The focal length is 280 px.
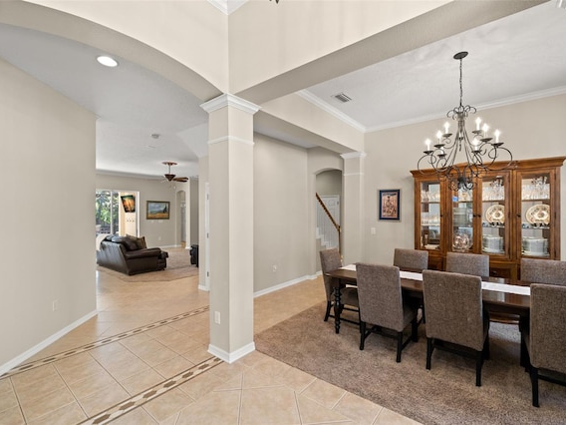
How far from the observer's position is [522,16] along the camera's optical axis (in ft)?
7.40

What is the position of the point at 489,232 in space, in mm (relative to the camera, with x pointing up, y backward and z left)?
(-287, -3891, -2904)

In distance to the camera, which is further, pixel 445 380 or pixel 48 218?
pixel 48 218

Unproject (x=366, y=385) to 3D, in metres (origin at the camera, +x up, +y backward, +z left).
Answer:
(-1.46, -2.33, -0.70)

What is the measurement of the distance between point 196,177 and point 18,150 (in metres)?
7.76

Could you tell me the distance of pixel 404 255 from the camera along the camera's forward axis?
384cm

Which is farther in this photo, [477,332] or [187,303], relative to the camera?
[187,303]

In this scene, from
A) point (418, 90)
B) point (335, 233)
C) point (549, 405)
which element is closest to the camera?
point (549, 405)

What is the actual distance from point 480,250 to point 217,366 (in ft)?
12.1

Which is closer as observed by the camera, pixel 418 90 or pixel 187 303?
pixel 418 90

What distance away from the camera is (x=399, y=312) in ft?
8.70

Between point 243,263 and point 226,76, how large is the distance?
6.04 ft

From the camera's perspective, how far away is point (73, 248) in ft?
11.6

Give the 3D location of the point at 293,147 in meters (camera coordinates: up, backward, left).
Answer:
(1.34, -5.71, -0.21)

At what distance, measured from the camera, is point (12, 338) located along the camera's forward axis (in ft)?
8.68

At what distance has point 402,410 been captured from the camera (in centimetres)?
204

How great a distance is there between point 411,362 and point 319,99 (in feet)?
11.1

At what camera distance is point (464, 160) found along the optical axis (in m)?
4.25

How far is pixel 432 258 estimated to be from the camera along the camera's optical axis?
13.7ft

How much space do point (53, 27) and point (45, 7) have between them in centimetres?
21

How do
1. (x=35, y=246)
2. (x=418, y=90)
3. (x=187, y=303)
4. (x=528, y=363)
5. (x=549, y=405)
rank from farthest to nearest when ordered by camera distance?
(x=187, y=303) → (x=418, y=90) → (x=35, y=246) → (x=528, y=363) → (x=549, y=405)

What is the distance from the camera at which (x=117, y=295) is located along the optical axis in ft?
16.2

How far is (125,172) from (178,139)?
17.0ft
